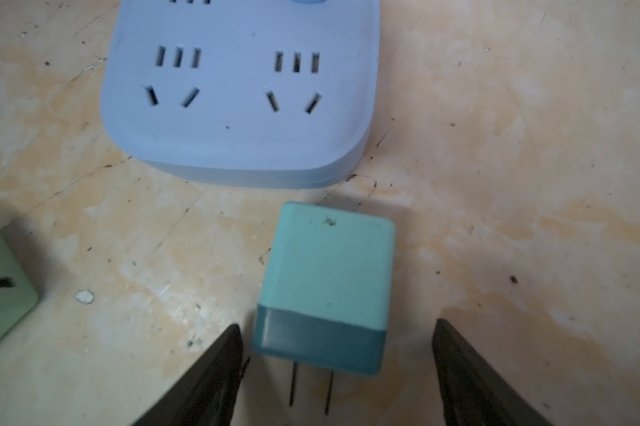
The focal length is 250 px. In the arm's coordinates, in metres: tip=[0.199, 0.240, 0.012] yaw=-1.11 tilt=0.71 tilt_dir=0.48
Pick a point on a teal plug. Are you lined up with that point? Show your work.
Teal plug: at (328, 273)
Spot straight below the gripper: (333, 341)
Offset right in the picture: about -0.002 m
Offset up in the picture: about 0.023 m
Picture right, in the arm's axes = (cos(yaw), sin(yaw)) = (cos(-1.11), sin(-1.11)) = (0.445, -0.896)
Picture up, in the arm's axes = (-sin(yaw), cos(yaw)) = (0.896, 0.445)
Move = offset right * picture right + offset up * picture up = -0.002 * (0.445, -0.896) + 0.023 * (0.896, 0.445) = (0.020, 0.012) m
Goal = tip + move = (0.199, 0.240) + (0.020, 0.012) = (0.219, 0.252) m
Length of the move = sqrt(0.020^2 + 0.012^2) = 0.023 m
Lined up (within 0.02 m)? 0.023 >= 0.02, so no
